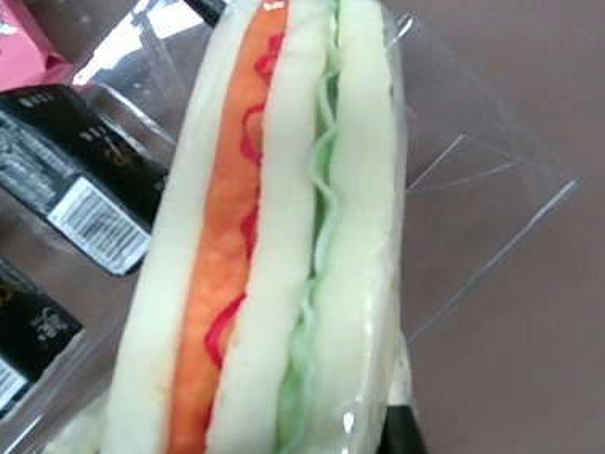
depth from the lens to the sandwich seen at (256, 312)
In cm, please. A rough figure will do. 12 centimeters
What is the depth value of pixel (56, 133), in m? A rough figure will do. 0.20 meters
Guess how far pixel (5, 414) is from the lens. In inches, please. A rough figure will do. 9 inches
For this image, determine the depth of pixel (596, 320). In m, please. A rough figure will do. 0.36 meters
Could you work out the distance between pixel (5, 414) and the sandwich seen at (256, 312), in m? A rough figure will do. 0.15 meters
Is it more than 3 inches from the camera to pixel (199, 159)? Yes
